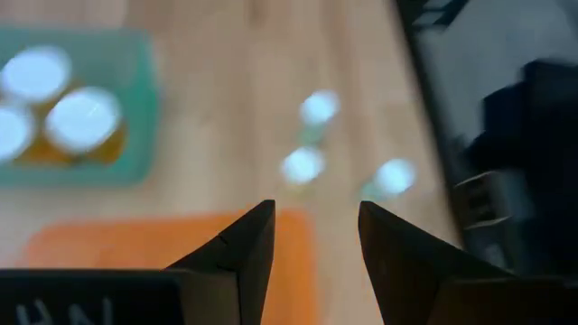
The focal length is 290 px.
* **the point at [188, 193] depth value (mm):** 273
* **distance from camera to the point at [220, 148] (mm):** 292
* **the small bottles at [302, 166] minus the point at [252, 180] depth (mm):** -57
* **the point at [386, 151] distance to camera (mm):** 309
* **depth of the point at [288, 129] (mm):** 306
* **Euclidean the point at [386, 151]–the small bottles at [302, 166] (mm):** 124
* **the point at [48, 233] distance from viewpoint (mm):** 247
